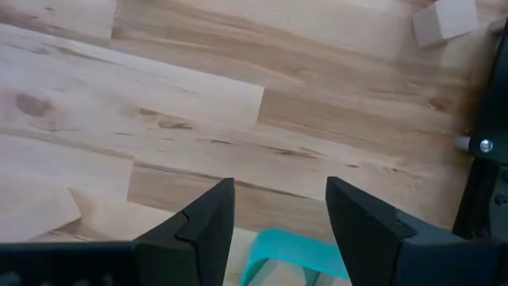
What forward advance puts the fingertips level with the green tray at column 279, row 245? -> 70mm.
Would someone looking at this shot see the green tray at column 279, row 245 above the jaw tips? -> No.
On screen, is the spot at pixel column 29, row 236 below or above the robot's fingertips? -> Below.
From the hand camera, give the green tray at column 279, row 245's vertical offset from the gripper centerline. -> Down by 94mm.
